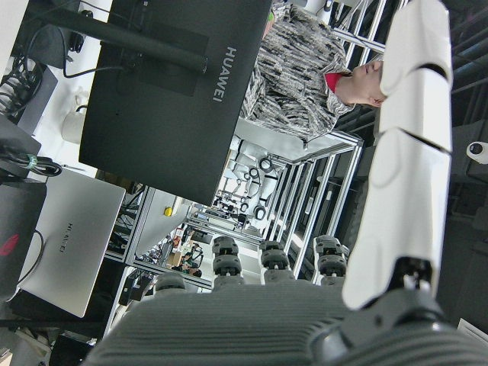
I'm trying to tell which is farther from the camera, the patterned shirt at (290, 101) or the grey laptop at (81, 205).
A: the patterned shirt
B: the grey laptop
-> A: the patterned shirt
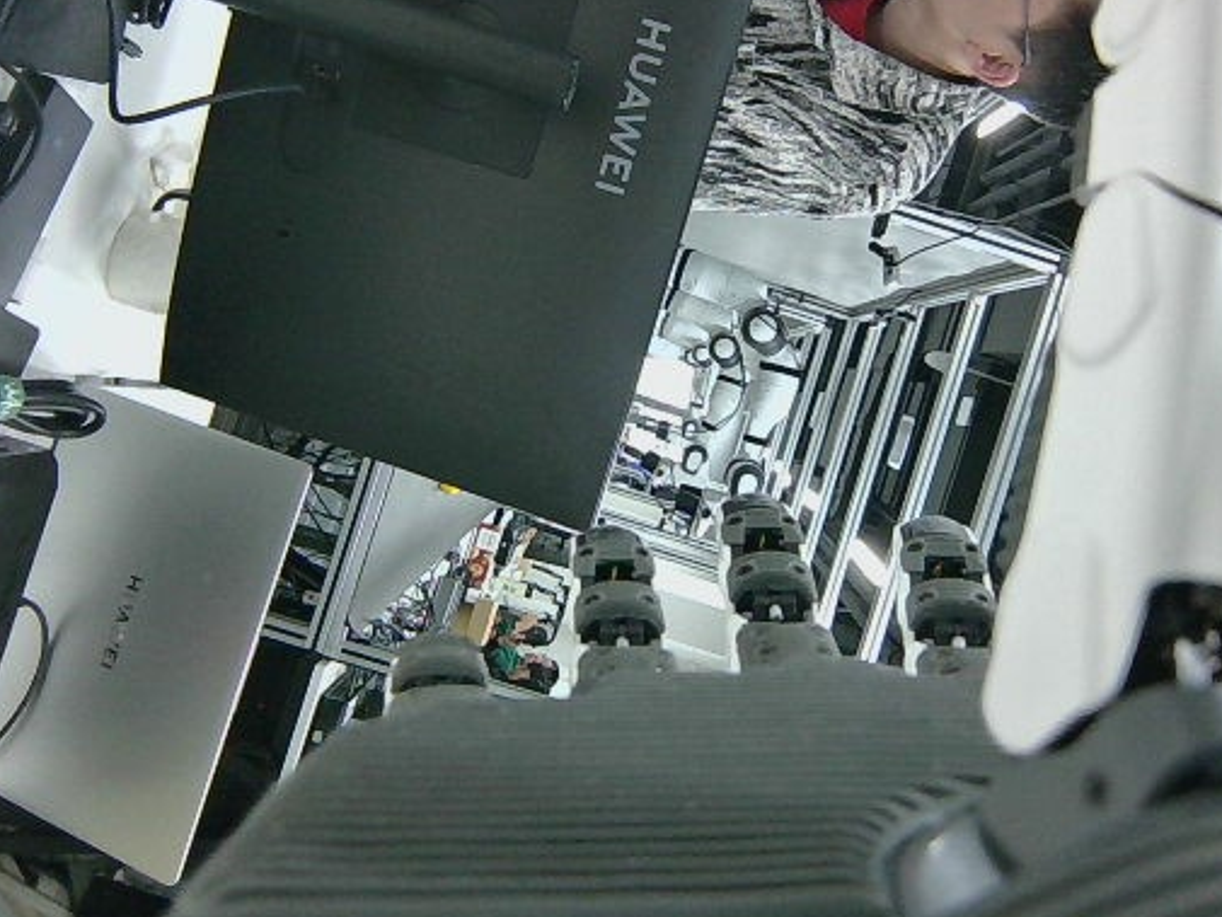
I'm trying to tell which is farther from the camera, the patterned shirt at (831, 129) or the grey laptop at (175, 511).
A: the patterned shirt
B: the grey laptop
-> A: the patterned shirt
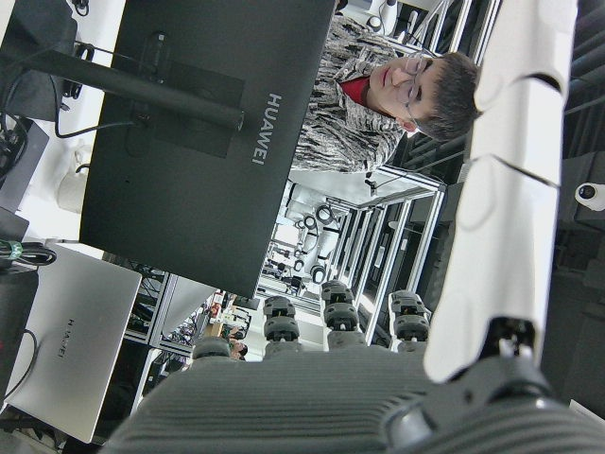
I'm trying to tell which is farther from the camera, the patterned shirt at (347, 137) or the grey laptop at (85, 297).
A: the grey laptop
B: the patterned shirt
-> B: the patterned shirt
